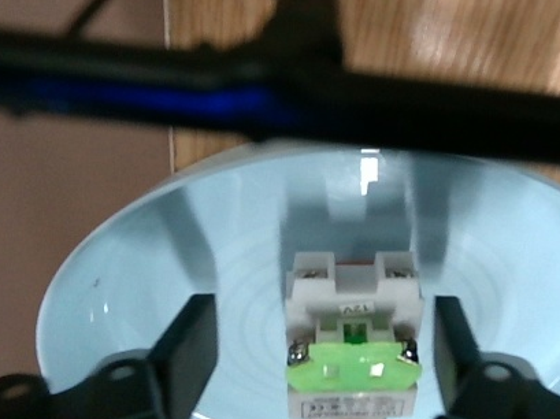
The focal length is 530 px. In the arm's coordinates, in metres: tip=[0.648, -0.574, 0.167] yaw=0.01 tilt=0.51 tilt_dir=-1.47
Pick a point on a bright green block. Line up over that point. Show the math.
Bright green block: pixel (340, 367)
Where the gripper would land: (324, 337)
Error right in the image ≈ 0.005 m
Error up in the image ≈ 0.013 m (measured in the arm's xy plane; from this camera angle, the point appears below the landing spot)
Image right, in the arm's axes = (cos(yaw), sin(yaw)) = (cos(0.01), sin(0.01)) = (1.000, 0.010)
Image up, in the arm's axes = (-sin(yaw), cos(yaw)) = (-0.010, 1.000)
Move = error right × image right + error up × image up = 0.005 × (1.000, 0.010) + 0.013 × (-0.010, 1.000) = (0.005, 0.013) m
Target = tip + move = (0.648, -0.574) + (0.005, 0.013) = (0.653, -0.561) m
Length of the move = √(0.005² + 0.013²) = 0.014 m
Lined up already (within 0.02 m)? 0.014 < 0.02, so yes
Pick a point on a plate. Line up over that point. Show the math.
Plate: pixel (552, 285)
Where the gripper would land: (324, 337)
Error right in the image ≈ 0.071 m
Error up in the image ≈ 0.012 m
Image right, in the arm's axes = (cos(yaw), sin(yaw)) = (cos(0.01), sin(0.01)) = (1.000, 0.010)
Image up, in the arm's axes = (-sin(yaw), cos(yaw)) = (-0.010, 1.000)
Move = error right × image right + error up × image up = 0.071 × (1.000, 0.010) + 0.012 × (-0.010, 1.000) = (0.071, 0.013) m
Target = tip + move = (0.648, -0.574) + (0.071, 0.013) = (0.719, -0.561) m
Length of the move = √(0.071² + 0.013²) = 0.072 m
Lined up already (within 0.02 m)? 0.072 ≥ 0.02, so no
